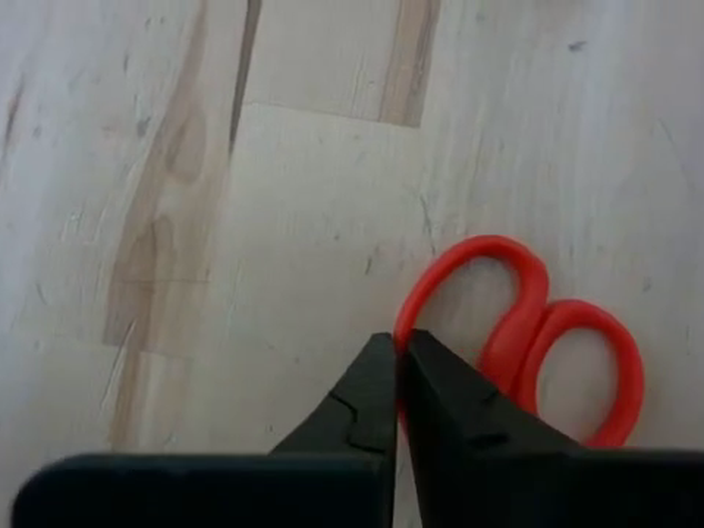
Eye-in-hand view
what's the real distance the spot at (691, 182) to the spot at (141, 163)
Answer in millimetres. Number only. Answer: 124
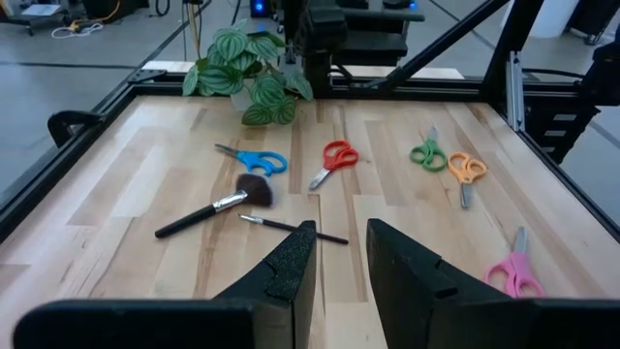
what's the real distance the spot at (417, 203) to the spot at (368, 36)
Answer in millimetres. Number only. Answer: 934
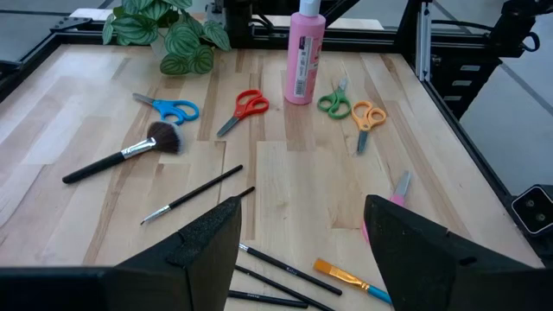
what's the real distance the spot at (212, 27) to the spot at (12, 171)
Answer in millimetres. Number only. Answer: 360
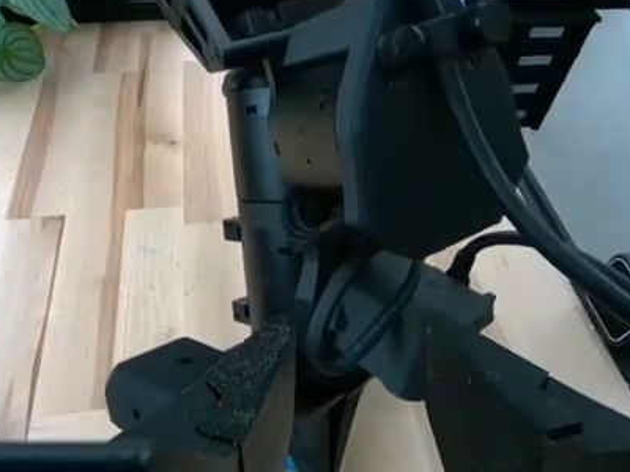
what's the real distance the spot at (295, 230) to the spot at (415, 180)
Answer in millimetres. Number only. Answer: 74
